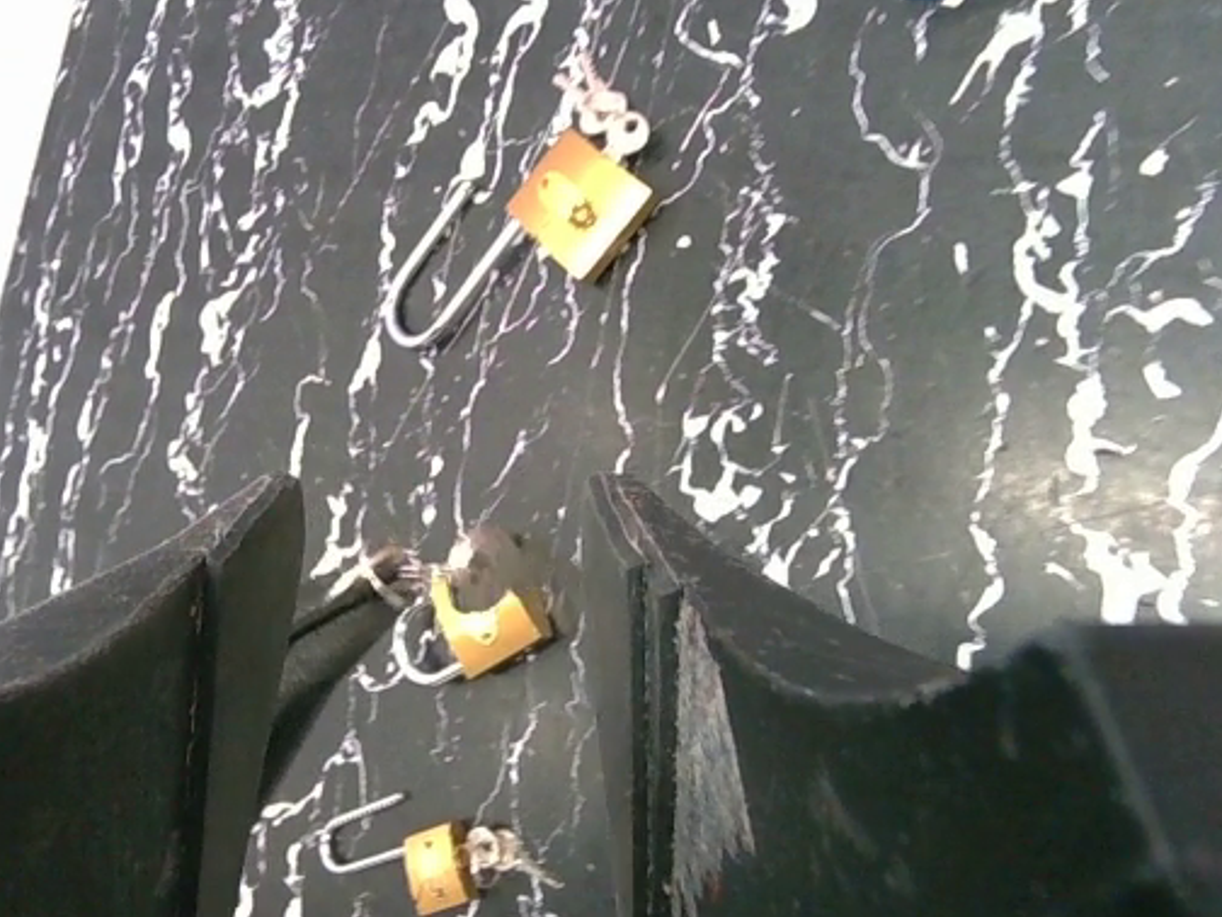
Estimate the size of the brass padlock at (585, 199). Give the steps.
Physical span ≈ 4.4 cm
Endpoints: (547, 248), (615, 162)
Span in the image = √((615 − 547)² + (248 − 162)²) = 110 px
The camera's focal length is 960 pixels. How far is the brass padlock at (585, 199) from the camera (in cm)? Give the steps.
Depth = focal length × physical span / span in the image = 960 × 4.4 / 110 = 38.4 cm
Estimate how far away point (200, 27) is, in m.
0.610
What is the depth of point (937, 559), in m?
0.303
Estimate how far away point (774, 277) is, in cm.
35.3
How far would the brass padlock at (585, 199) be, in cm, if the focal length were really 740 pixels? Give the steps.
Depth = focal length × physical span / span in the image = 740 × 4.4 / 110 = 29.6 cm
